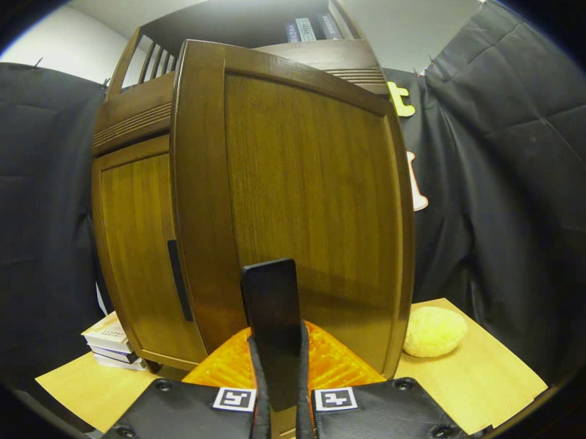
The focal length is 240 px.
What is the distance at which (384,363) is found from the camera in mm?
315

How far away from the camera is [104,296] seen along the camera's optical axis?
0.851 metres

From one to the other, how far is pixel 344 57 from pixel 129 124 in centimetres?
39.4

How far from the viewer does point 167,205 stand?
0.327 metres

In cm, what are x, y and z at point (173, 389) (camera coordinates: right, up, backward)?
(-4.3, -7.1, -5.7)

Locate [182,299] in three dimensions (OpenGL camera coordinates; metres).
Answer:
(-0.173, -0.144, -0.326)

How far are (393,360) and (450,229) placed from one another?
3.030 feet

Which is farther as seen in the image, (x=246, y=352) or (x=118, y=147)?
(x=118, y=147)

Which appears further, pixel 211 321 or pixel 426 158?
pixel 426 158

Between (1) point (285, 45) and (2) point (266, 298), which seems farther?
(1) point (285, 45)

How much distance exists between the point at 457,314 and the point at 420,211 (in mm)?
695

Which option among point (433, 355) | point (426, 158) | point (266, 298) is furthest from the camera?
point (426, 158)

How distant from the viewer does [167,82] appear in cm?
31.8

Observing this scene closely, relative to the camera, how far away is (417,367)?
1.355ft

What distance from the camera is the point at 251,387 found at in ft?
0.235

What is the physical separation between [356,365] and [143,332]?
1.592ft

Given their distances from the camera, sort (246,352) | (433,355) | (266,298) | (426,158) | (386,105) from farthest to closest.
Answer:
(426,158), (433,355), (386,105), (266,298), (246,352)

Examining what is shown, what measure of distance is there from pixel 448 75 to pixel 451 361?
1349mm

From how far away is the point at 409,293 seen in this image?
0.307 m

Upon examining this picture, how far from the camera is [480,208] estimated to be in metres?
0.770

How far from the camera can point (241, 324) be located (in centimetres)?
14.6

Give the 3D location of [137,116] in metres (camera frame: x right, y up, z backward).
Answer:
(-0.279, 0.216, -0.323)

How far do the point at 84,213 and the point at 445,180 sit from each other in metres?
1.715
